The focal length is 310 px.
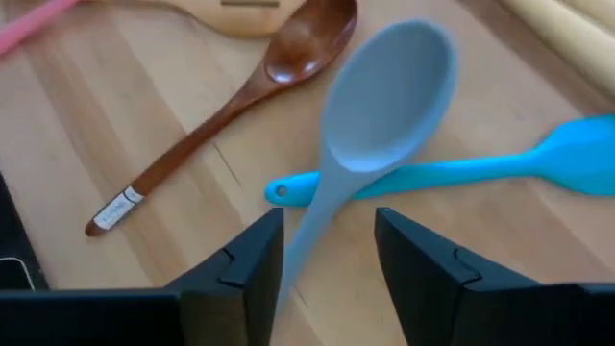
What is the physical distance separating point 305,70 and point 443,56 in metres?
0.074

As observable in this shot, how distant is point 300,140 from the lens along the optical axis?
0.607 ft

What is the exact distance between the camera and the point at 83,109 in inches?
8.94

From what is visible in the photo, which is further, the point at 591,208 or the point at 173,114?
the point at 173,114

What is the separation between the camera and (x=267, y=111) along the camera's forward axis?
0.632ft

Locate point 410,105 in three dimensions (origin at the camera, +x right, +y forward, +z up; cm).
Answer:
(5.1, 15.4, 3.2)

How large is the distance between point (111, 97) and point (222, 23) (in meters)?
0.097

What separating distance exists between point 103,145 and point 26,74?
10.3 centimetres

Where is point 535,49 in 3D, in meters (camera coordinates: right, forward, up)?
(0.121, 0.163, 0.064)

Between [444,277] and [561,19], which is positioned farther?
[561,19]

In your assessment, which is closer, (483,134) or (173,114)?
(483,134)

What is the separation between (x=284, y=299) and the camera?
0.566ft

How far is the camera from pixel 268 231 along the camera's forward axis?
0.274 feet

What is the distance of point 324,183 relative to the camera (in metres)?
0.157

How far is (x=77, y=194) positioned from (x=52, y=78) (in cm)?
9.8

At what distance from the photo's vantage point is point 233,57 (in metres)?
0.204

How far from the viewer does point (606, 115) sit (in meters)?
0.148

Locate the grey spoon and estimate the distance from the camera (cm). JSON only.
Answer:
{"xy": [370, 135], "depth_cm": 15.6}
